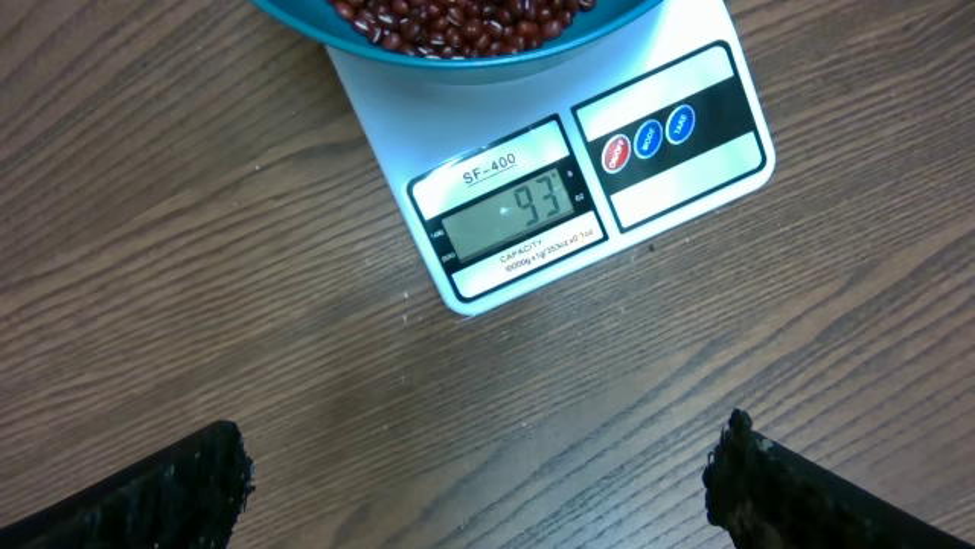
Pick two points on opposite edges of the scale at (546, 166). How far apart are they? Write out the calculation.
Physical size ≈ 15.2 cm
Opposite edges: (391, 187), (737, 33)
Size in the image = √((737 - 391)² + (187 - 33)²) = 379 px
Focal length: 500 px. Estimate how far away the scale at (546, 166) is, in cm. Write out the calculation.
Depth = focal length × physical size / size in the image = 500 × 15.2 / 379 = 20.1 cm
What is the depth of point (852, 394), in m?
0.227
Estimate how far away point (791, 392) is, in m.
0.227
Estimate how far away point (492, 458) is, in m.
0.229
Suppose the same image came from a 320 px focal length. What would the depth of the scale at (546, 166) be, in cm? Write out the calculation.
Depth = focal length × physical size / size in the image = 320 × 15.2 / 379 = 12.8 cm
